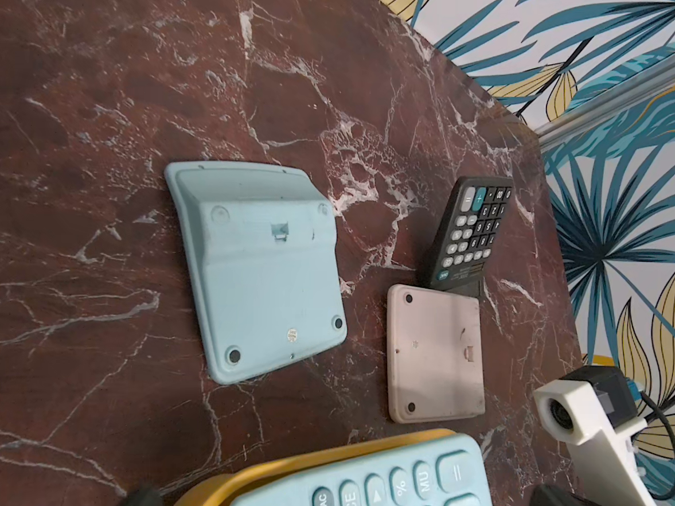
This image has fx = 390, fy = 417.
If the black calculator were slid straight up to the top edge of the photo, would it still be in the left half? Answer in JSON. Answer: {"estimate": "no"}
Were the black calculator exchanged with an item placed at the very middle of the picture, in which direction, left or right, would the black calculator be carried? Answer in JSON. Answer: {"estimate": "left"}
